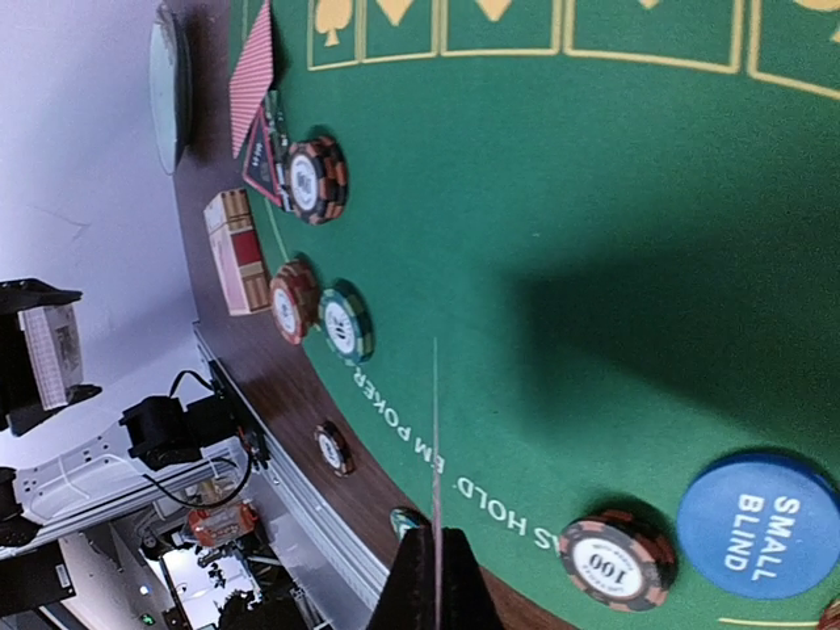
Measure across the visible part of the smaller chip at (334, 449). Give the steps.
Real span ≈ 3.9 cm
Edges: (323, 422), (344, 475)
Apparent span = √((344 - 323)² + (475 - 422)²) = 57 px
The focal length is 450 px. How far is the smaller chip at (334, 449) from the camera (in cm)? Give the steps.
Depth = focal length · real span / apparent span = 450 · 3.9 / 57 = 30.8 cm
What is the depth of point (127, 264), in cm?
58.1
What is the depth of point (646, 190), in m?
0.091
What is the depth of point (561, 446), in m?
0.134
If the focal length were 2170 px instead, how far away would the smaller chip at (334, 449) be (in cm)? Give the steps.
Depth = focal length · real span / apparent span = 2170 · 3.9 / 57 = 148.5 cm
